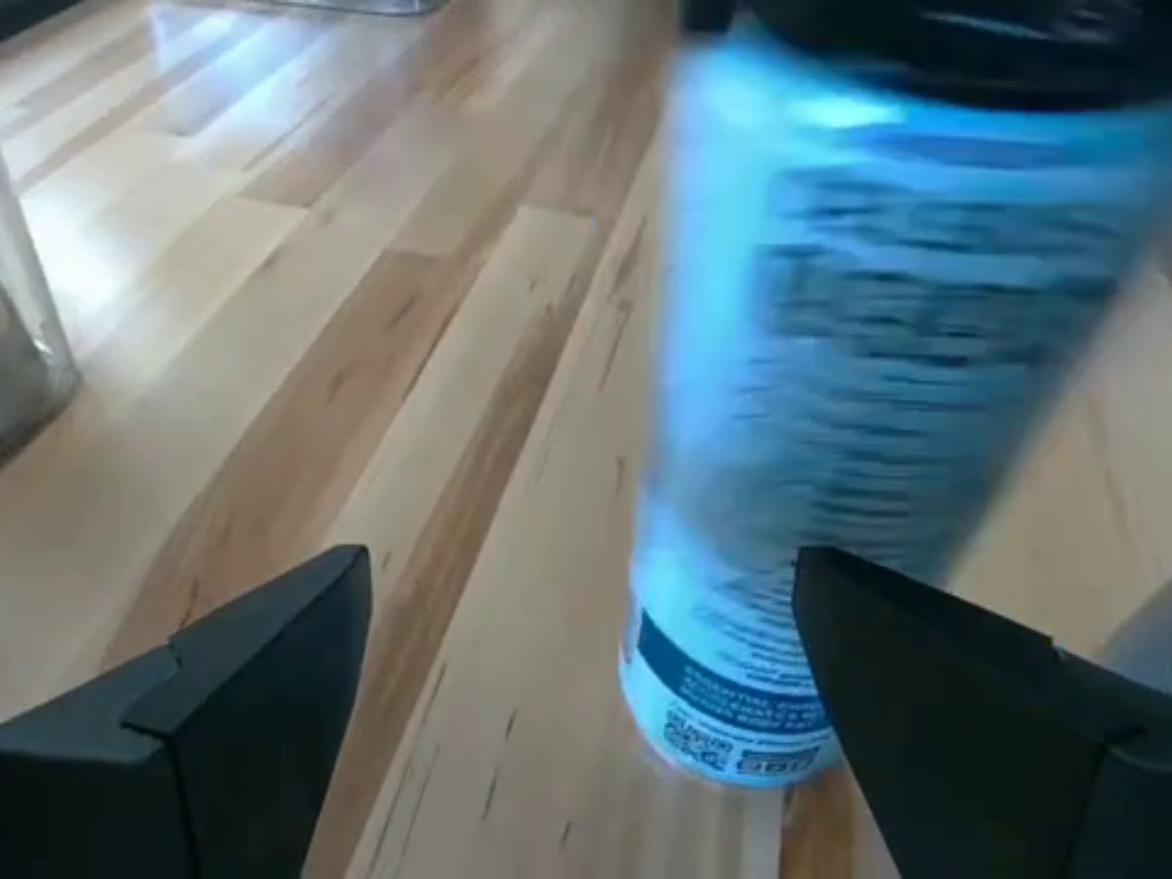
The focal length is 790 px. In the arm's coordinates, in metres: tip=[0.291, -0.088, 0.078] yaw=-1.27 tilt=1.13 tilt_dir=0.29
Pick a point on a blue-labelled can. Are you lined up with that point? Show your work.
Blue-labelled can: at (836, 465)
Going straight down, the gripper lands at: (565, 824)
Gap right in the picture ~ 0.029 m
Gap up in the picture ~ 0.005 m
Picture right, in the arm's axes = (cos(yaw), sin(yaw)) = (cos(-1.27), sin(-1.27)) = (0.296, -0.955)
Picture up, in the arm's axes = (-sin(yaw), cos(yaw)) = (0.955, 0.296)
Move = gap right * picture right + gap up * picture up = 0.029 * (0.296, -0.955) + 0.005 * (0.955, 0.296) = (0.013, -0.026) m
Goal = tip + move = (0.291, -0.088) + (0.013, -0.026) = (0.304, -0.114) m
Distance to move = sqrt(0.013**2 + (-0.026)**2) = 0.029 m
Lined up (within 0.02 m)? 0.029 >= 0.02, so no
